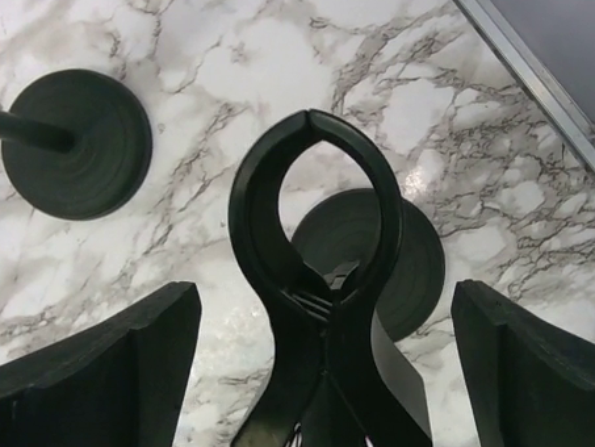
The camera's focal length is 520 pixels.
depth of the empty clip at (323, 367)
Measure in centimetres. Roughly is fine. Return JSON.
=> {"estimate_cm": 13}
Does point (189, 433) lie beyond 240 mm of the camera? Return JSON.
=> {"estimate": true}
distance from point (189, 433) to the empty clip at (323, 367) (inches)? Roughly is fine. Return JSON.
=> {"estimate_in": 11}
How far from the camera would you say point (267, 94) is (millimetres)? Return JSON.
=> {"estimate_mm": 375}
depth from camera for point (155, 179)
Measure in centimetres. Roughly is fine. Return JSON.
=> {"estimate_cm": 39}
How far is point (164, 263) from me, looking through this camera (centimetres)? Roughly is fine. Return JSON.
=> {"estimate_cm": 39}
